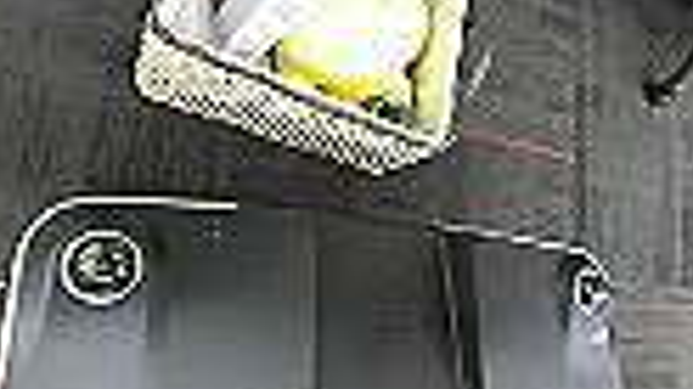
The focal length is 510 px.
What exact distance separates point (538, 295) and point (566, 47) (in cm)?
70.8

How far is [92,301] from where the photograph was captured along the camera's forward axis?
38.0cm

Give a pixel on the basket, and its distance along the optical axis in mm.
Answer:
[301,59], 664 mm

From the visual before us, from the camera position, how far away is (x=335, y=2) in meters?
0.635

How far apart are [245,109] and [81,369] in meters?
0.381

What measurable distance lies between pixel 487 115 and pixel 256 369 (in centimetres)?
69.5

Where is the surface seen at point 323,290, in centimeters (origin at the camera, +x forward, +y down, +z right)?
(50.7, 9.6, -2.2)

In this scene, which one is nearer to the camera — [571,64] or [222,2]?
[222,2]

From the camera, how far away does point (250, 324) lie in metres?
0.434

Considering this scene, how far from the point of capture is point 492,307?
21.89 inches

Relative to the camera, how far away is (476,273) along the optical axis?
1.837 ft

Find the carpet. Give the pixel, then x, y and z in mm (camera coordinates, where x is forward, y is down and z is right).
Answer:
[47,64], at (643, -155, -357)

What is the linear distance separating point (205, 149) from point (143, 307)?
13.72 inches

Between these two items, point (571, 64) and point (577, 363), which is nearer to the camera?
point (577, 363)

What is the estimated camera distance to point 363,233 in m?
0.550

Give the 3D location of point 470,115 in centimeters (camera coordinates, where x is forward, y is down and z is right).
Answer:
(93.6, -14.7, 23.3)

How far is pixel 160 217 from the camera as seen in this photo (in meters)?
0.423

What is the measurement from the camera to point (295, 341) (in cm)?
44.6
